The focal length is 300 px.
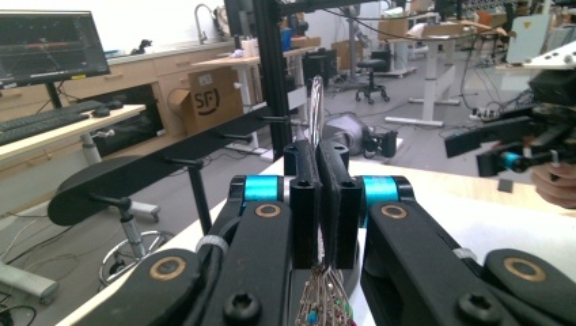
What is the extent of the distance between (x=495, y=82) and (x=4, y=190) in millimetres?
4296

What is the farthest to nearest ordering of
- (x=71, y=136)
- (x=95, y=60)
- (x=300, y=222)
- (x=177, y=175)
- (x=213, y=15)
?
1. (x=213, y=15)
2. (x=177, y=175)
3. (x=95, y=60)
4. (x=71, y=136)
5. (x=300, y=222)

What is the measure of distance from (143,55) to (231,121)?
2.53m

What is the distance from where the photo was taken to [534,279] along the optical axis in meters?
0.05

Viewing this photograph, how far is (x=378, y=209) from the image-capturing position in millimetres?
74

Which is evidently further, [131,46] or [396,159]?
[131,46]

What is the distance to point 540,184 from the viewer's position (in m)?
0.32

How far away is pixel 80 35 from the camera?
4.982 ft

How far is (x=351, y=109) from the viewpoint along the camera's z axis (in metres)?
3.17

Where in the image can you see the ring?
[315,107]

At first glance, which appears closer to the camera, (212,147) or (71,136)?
(212,147)

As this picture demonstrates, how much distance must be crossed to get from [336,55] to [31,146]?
419.4 centimetres

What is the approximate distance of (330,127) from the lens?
2002 millimetres

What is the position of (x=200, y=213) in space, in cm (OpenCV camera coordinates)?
(-9.2, 5.4, 30.9)

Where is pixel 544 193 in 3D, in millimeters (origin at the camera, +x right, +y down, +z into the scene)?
(283, 34, 323)

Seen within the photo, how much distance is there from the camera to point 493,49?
14.982ft

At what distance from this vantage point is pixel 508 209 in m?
0.43

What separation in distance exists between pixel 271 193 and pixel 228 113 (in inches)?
104.33
